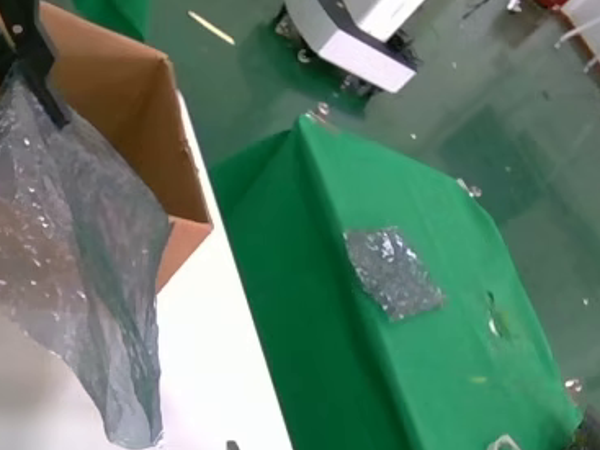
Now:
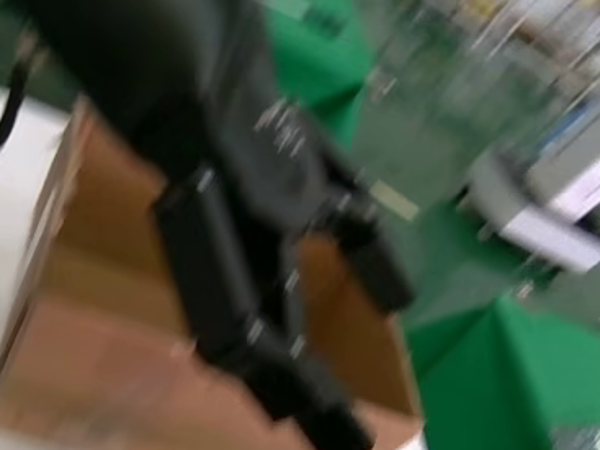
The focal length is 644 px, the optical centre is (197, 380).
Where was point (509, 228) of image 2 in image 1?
[326, 49]
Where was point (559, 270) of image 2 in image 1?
[373, 93]
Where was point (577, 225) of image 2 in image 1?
[387, 44]
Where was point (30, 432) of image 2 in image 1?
out of view
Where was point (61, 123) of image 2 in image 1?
out of view
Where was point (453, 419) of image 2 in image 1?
[267, 236]
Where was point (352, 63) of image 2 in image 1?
out of view
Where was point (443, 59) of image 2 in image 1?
out of view
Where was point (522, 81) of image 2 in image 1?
out of view
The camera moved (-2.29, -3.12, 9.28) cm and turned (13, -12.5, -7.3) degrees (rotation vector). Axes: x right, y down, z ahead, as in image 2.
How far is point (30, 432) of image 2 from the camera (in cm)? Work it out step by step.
In image 1: out of view, so can't triangulate
Depth by eye ≈ 51.1 cm
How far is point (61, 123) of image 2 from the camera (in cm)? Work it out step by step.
In image 1: out of view, so can't triangulate
Depth by eye ≈ 77.4 cm
